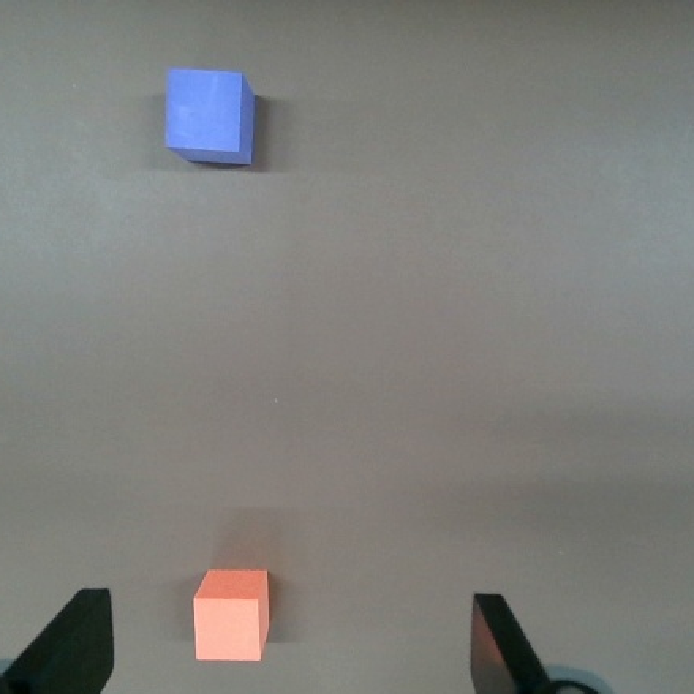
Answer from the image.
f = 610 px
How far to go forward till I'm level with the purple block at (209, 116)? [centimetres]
35 centimetres
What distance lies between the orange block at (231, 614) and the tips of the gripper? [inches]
17 inches
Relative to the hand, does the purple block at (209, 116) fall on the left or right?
left
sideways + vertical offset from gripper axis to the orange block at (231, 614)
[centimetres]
left 8 centimetres / down 20 centimetres
